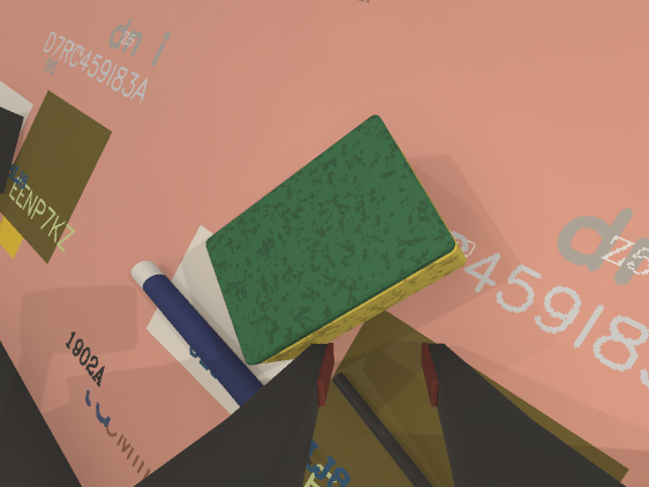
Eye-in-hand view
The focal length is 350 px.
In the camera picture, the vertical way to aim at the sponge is up.
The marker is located 9.4 centimeters from the end effector's fingertips.
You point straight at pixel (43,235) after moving 24.1 centimeters to the left and 2.2 centimeters up.
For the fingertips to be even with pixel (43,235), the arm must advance 12.7 centimeters.
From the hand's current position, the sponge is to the left.
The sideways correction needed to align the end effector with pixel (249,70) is 7.2 centimeters to the left.
